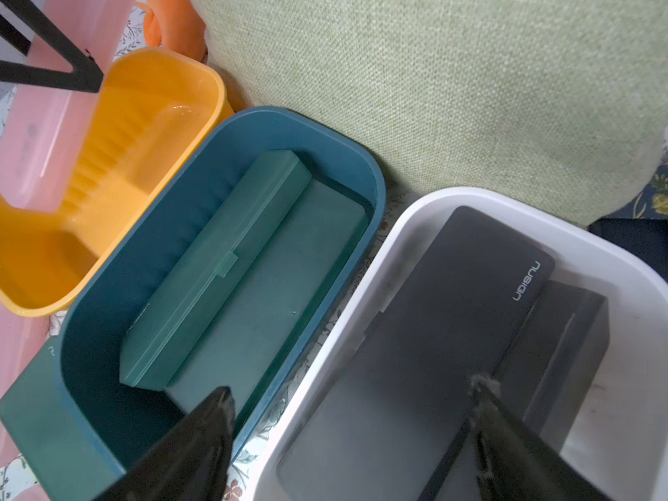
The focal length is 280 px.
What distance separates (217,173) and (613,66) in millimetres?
261

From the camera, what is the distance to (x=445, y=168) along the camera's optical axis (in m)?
0.176

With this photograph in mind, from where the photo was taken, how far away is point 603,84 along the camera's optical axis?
0.352 feet

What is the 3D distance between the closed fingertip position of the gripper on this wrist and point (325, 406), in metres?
0.083

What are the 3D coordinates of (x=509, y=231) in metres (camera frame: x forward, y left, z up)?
(0.177, -0.116, 0.011)

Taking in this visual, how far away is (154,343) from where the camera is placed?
204 mm

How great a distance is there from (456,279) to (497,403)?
0.098 metres

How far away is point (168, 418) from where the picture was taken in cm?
21.6

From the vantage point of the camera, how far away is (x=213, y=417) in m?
0.088

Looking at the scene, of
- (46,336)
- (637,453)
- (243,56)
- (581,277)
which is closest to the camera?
(637,453)

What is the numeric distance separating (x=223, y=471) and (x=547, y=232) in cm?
20.0

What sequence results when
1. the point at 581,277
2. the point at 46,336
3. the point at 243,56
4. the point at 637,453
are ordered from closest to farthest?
the point at 637,453
the point at 581,277
the point at 243,56
the point at 46,336

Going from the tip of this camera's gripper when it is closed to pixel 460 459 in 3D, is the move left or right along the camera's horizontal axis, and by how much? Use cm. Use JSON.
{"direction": "right", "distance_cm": 6.0}

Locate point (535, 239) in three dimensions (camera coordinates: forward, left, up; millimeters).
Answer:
(178, -135, 7)

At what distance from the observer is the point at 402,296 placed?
0.178 m

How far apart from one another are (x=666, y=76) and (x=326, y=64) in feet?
0.521

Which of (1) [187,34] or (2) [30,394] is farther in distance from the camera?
(1) [187,34]

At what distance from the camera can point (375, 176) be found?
0.641 ft

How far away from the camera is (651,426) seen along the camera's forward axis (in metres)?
0.134

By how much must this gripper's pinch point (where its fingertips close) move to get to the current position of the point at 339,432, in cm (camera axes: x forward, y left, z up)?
(6.6, 0.3, -4.8)

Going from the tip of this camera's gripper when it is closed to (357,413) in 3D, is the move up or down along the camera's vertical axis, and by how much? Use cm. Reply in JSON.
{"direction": "down", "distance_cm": 3.9}

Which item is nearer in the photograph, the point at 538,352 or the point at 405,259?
the point at 538,352

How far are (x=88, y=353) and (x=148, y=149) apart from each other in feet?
0.745

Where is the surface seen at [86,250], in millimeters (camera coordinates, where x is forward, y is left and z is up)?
(318, 265, 0)

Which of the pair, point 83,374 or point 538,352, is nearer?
point 538,352

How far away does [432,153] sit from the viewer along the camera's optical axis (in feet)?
0.567

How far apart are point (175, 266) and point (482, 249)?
248mm
